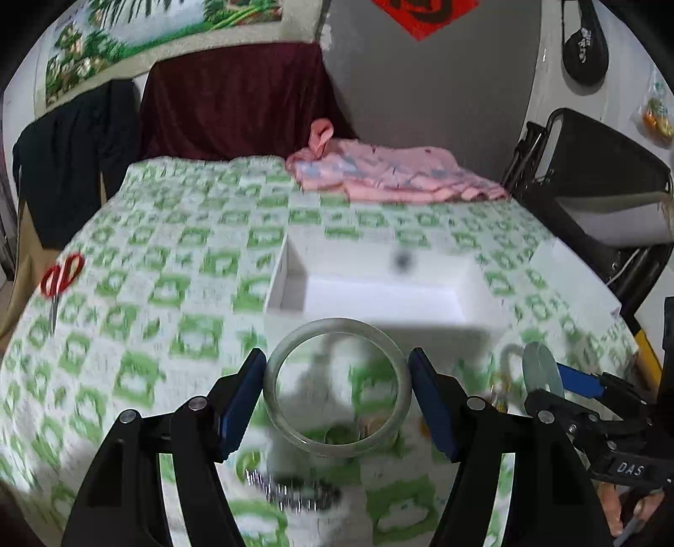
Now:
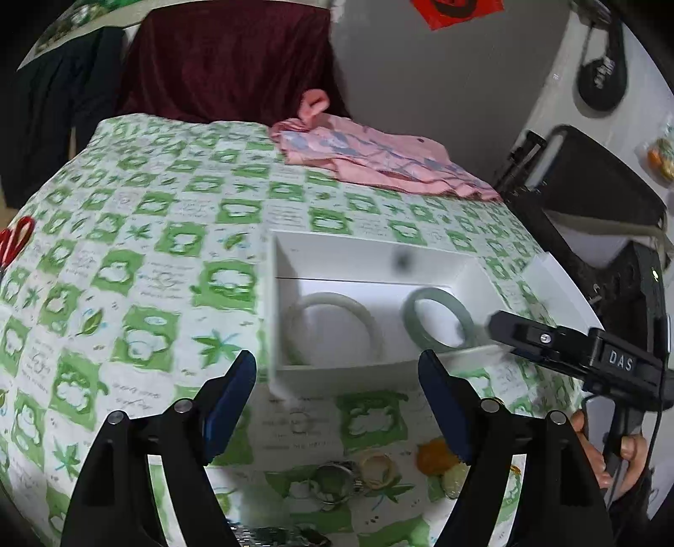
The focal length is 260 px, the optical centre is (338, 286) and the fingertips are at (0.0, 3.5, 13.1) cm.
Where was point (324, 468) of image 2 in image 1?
[336, 430]
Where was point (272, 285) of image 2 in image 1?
[283, 282]
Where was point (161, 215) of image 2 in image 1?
[201, 245]
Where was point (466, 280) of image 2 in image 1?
[463, 273]
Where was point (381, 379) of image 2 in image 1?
[386, 360]
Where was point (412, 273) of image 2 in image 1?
[412, 272]
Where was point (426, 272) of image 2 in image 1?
[425, 271]
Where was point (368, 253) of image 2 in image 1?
[370, 255]
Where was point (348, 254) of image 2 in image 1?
[352, 256]
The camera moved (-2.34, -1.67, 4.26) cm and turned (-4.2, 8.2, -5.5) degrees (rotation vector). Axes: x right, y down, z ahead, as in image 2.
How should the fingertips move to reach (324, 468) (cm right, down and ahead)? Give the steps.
Same point in image 1: (336, 430)
Lens distortion: too large to triangulate
Estimated depth ≈ 11.0 cm
Right of the camera ≈ -0.7 cm
Down from the camera ≈ 9.4 cm
Offset = (right, down, depth) - fingertips = (-0.7, 9.4, 11.0) - (0.0, 3.5, 13.1) = (-0.7, 5.9, -2.1) cm
Between the fingers? no
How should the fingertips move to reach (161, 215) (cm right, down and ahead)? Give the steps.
Same point in image 1: (201, 245)
Lens distortion: too large to triangulate
Estimated depth ≈ 19.9 cm
Right of the camera ≈ -16.8 cm
Down from the camera ≈ -6.8 cm
Offset = (right, down, depth) - fingertips = (-16.8, -6.8, 19.9) - (0.0, 3.5, 13.1) = (-16.8, -10.3, 6.8) cm
Between the fingers? no
